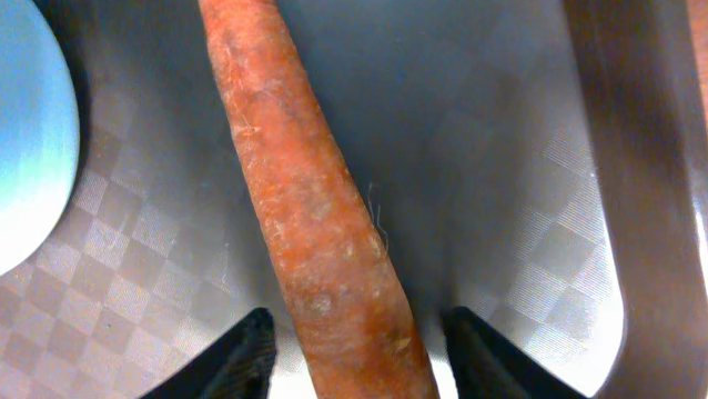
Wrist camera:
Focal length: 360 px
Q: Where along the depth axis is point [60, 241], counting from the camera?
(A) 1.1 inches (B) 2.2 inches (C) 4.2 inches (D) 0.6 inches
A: (C)
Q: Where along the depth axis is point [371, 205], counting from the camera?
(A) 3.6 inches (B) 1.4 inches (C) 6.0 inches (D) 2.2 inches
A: (A)
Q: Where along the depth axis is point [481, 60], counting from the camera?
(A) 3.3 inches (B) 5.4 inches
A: (A)
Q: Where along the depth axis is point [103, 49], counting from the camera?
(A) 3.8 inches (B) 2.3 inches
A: (A)
